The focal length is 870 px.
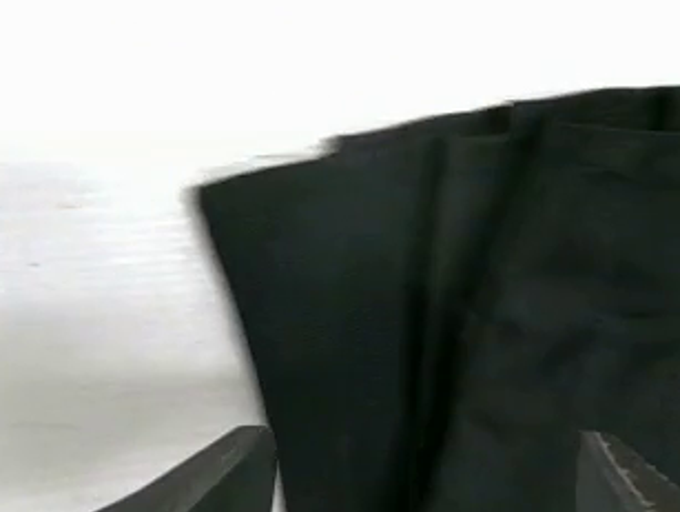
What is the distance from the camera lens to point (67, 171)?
20.8cm

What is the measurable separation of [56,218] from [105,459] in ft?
0.21

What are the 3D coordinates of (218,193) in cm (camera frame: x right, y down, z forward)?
(-2.8, -1.4, 21.4)

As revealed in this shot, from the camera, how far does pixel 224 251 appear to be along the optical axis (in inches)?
8.63

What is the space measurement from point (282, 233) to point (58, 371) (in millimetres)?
64

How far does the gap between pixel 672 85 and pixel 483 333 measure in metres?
0.09

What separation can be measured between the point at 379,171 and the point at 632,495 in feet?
0.43

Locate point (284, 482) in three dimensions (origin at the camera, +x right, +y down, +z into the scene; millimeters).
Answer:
(-15, 63, 242)

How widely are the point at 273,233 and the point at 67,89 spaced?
0.06m

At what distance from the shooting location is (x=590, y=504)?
0.13 meters

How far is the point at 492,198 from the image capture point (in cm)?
22.8

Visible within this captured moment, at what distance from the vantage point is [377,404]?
0.24m

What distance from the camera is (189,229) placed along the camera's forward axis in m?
0.22

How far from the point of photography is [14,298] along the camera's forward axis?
0.697ft

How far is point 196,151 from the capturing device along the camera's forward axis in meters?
0.21

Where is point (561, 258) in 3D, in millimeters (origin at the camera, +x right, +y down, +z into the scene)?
(62, 1, 237)

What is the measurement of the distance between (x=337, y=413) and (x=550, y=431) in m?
0.07

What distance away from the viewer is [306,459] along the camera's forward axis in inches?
9.52
